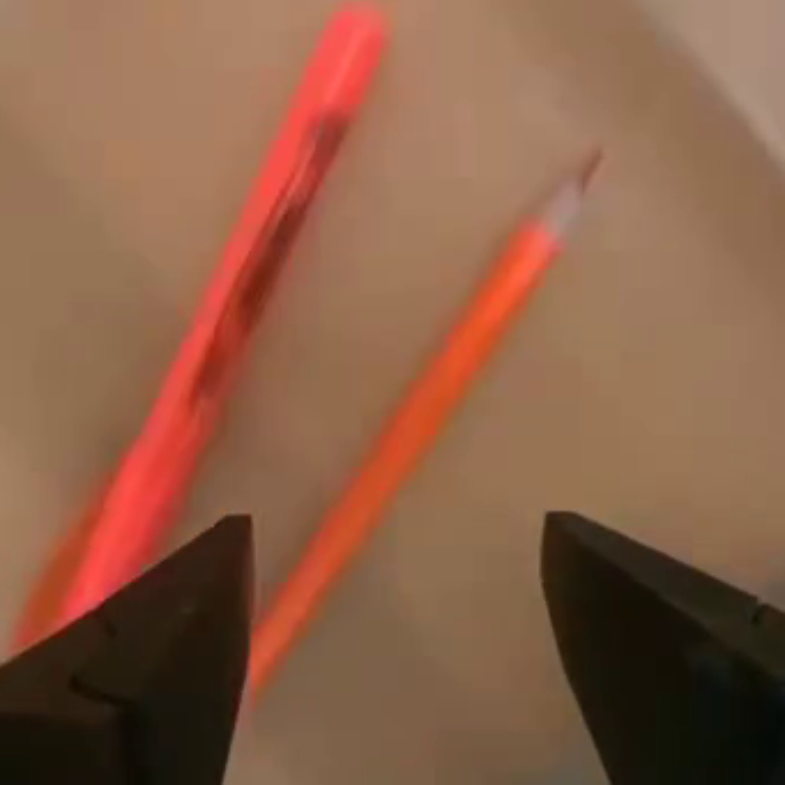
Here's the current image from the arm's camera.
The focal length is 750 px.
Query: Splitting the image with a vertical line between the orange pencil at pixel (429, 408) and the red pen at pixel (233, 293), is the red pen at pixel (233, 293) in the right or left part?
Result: Left.
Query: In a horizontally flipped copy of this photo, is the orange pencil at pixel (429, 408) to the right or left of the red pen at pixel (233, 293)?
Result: Left.
